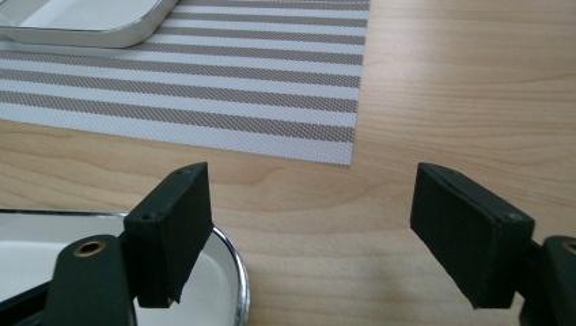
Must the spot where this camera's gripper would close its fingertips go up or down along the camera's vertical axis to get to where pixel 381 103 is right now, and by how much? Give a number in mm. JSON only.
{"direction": "up", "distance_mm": 44}

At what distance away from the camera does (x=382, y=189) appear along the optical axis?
14.6 cm

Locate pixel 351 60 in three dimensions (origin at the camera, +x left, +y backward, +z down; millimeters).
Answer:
(-44, -201, -71)

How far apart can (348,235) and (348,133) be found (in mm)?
59

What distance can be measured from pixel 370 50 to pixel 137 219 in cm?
19.2

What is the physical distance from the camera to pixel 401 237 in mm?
131

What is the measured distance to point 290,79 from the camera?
0.638 ft

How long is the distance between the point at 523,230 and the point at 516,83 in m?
0.159

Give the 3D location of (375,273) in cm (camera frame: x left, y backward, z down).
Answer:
(-3.7, -12.4, 4.6)

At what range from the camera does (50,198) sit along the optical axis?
15.7 centimetres

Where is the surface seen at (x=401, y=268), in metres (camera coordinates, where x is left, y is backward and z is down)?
(-0.048, -0.124, 0.044)

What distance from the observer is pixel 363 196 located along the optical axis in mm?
144

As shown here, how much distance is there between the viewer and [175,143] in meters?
0.171

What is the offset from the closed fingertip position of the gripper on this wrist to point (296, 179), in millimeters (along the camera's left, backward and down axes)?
(4, -40, 0)

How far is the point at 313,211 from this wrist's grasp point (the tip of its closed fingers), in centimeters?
3.3

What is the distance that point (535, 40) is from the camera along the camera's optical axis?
0.200 meters

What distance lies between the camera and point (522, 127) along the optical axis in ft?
0.525

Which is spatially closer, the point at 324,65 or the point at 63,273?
the point at 63,273

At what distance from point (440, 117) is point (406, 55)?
59 mm

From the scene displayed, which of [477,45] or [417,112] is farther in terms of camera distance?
[477,45]

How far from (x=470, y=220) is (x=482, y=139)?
109 millimetres

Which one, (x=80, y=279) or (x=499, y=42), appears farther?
(x=499, y=42)

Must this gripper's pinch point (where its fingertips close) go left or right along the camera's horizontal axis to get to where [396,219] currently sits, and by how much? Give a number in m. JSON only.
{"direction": "right", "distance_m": 0.042}

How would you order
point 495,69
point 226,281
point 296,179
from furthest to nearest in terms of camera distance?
point 495,69 > point 296,179 > point 226,281

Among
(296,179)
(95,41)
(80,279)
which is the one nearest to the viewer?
(80,279)

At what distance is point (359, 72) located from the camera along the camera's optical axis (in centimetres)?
19.4

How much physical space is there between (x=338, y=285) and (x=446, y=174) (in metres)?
0.065
